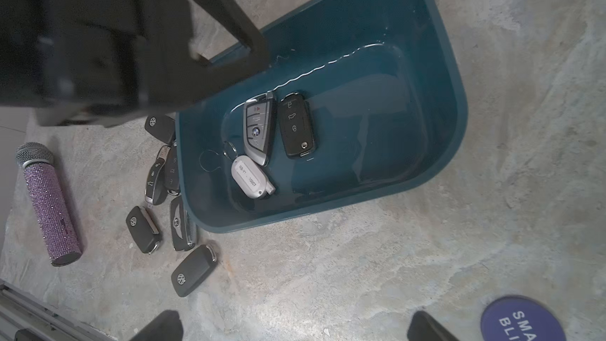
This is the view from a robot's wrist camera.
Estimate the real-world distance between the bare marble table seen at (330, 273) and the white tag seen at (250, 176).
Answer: 13 centimeters
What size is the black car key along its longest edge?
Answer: 7 centimeters
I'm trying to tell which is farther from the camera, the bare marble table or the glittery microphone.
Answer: the glittery microphone
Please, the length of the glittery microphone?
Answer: 24 centimeters
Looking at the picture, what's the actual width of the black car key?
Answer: 3 centimeters
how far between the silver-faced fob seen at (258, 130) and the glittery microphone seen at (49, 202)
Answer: 42 centimeters
